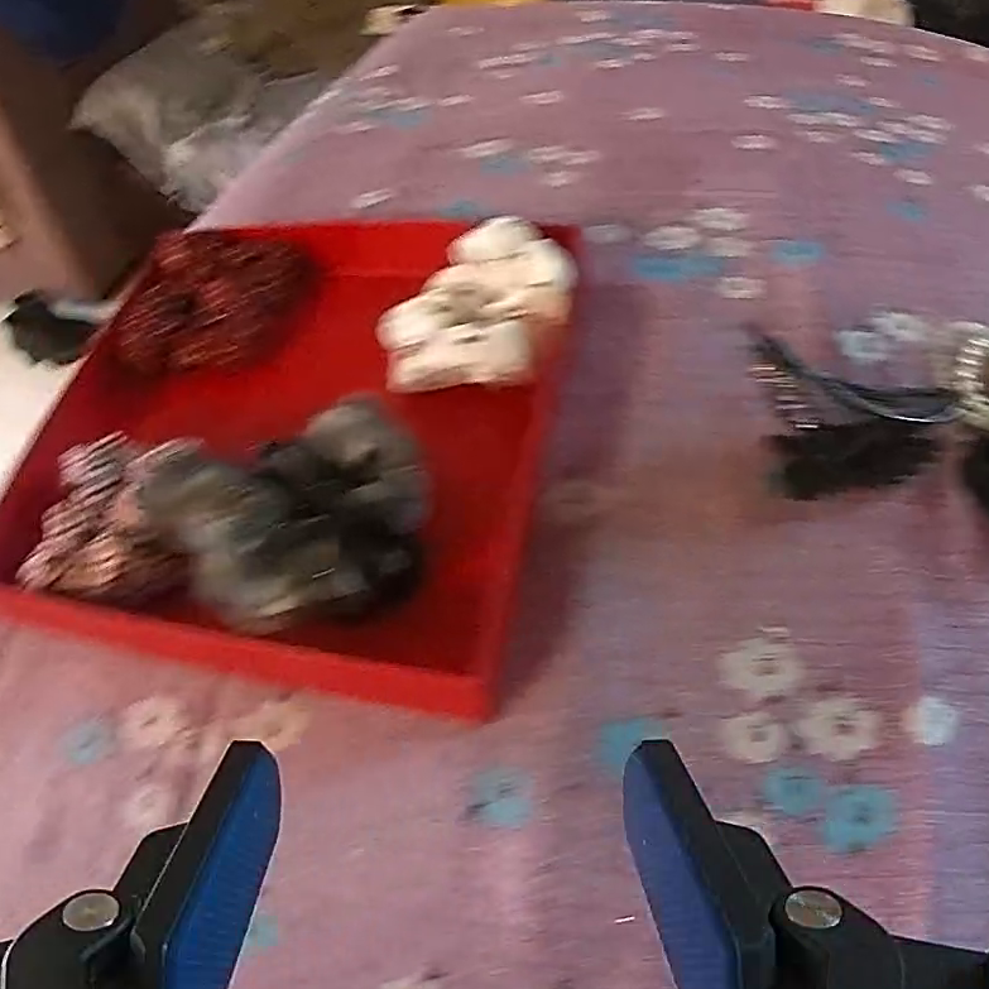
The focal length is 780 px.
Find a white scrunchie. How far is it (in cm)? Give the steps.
Position in the image: (480, 306)
Edges: (411, 393), (555, 244)
Apparent size = sqrt((555 - 411)^2 + (393 - 244)^2) = 207 px
Actual size ≈ 8.9 cm
Depth = focal length * actual size / apparent size = 780 * 8.9 / 207 = 33.5 cm
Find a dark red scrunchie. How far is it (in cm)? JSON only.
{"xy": [214, 306], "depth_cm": 35.8}
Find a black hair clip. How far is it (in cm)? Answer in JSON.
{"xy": [839, 433], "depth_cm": 27.4}
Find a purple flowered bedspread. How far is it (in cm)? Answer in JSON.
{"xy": [901, 598], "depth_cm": 25.1}
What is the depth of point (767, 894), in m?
0.08
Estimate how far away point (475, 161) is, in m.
0.46
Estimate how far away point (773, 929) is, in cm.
7.1
